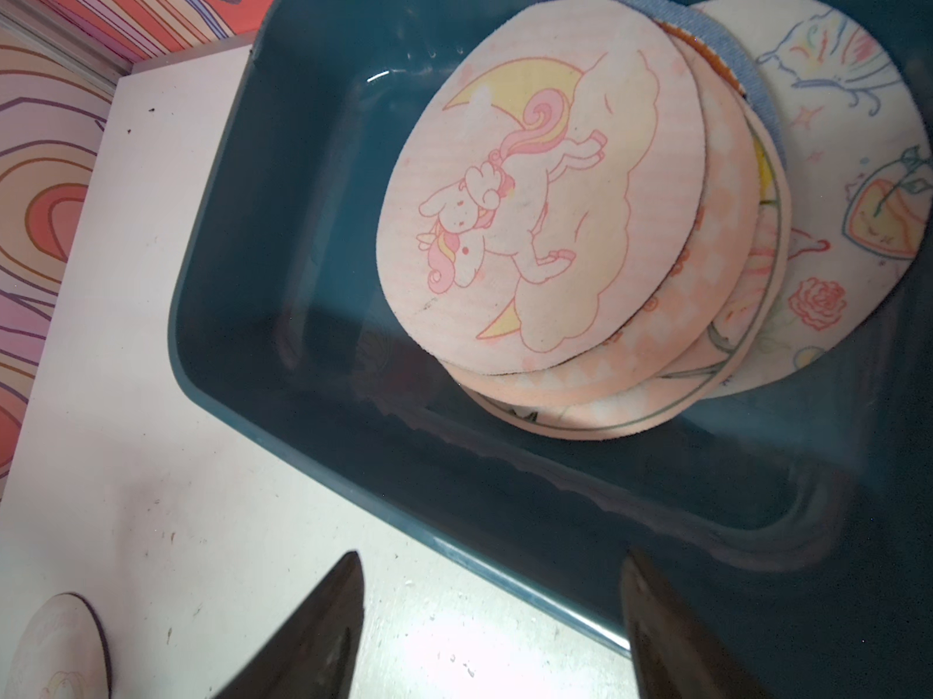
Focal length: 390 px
the pink rabbit coaster at x=542, y=193 side-to-side offset from the gripper axis (cm) = right 2.1
gripper approach offset of the pink rabbit coaster at x=542, y=193 (cm) = 13.6
gripper-frame vertical shift to the pink rabbit coaster at x=542, y=193 (cm) = up 6.6
